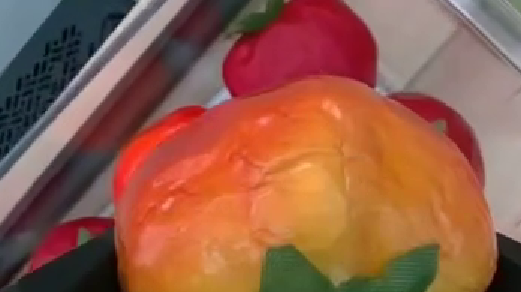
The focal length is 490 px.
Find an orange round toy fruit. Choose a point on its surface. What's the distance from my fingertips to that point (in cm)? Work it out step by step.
Where the fingertips would meet: at (298, 248), depth: about 11.0 cm
Orange round toy fruit: at (294, 198), depth: about 7.1 cm
Ahead = object depth - fingertip depth = 7.1 - 11.0 = -3.9 cm
Right of the fingertips: about -0.4 cm
Down from the fingertips: about -1.4 cm
Distance = sqrt(ahead^2 + right^2 + down^2) = sqrt((-3.9)^2 + (-0.4)^2 + (-1.4)^2) = 4.2 cm
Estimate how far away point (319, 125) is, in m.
0.074
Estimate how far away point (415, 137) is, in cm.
7.9
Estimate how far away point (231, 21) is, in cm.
26.7
